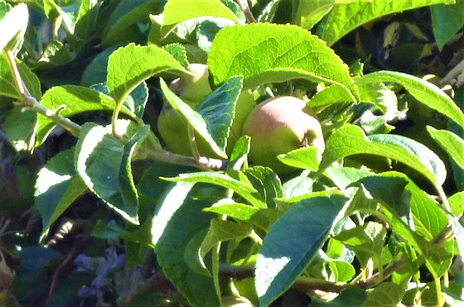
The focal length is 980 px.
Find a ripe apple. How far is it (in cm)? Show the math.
Position in the image: (281, 131)
Opposite edges: (250, 147), (312, 114)
Size in the image = √((312 - 250)² + (147 - 114)²) = 70 px
Physical size ≈ 4.8 cm
Distance = focal length × physical size / size in the image = 980 × 4.8 / 70 = 67.2 cm
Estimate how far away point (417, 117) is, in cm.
80.8
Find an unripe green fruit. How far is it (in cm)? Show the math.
Position in the image: (181, 131)
Opposite edges: (162, 138), (253, 107)
Size in the image = √((253 - 162)² + (138 - 107)²) = 96 px
Physical size ≈ 6.7 cm
Distance = focal length × physical size / size in the image = 980 × 6.7 / 96 = 68.4 cm
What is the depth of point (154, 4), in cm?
80.7
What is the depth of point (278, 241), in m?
0.57
